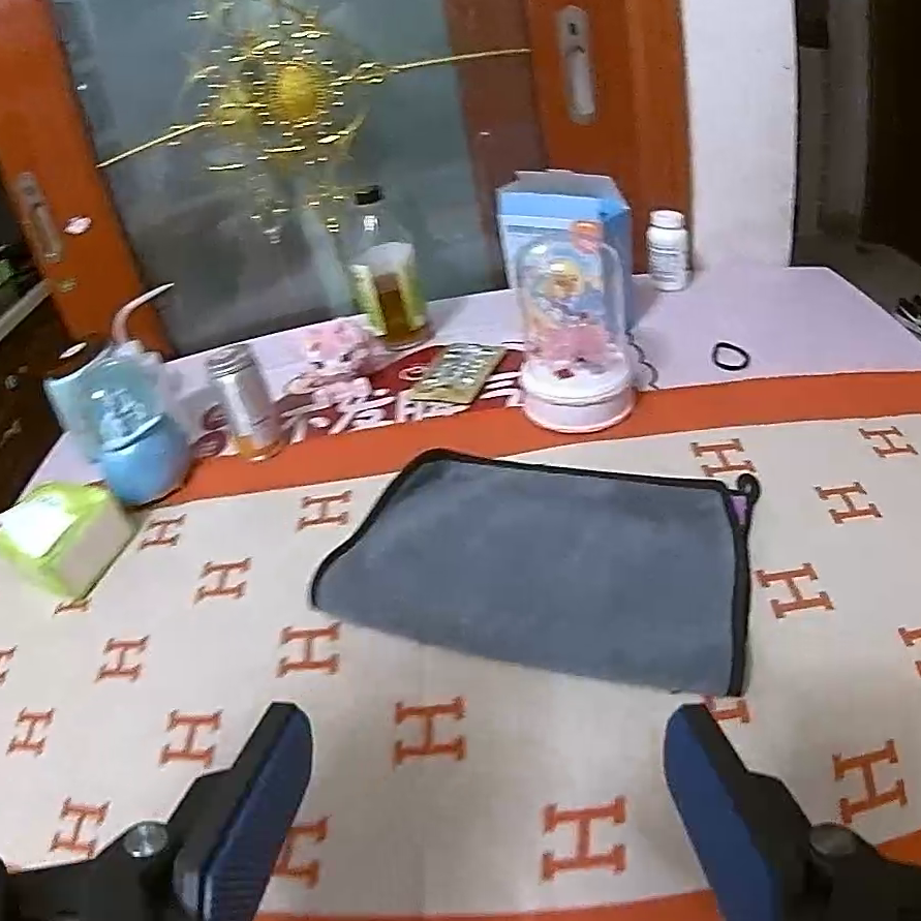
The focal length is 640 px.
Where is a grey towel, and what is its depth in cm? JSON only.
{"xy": [590, 574], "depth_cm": 44.4}
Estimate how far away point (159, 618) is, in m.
0.485
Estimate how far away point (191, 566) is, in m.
0.522
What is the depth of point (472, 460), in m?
0.542
